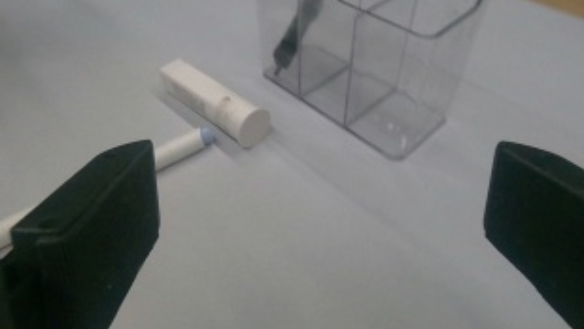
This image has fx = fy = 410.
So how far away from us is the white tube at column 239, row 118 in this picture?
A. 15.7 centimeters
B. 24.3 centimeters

B. 24.3 centimeters

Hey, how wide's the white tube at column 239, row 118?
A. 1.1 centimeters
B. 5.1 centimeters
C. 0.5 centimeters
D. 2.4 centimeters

D. 2.4 centimeters

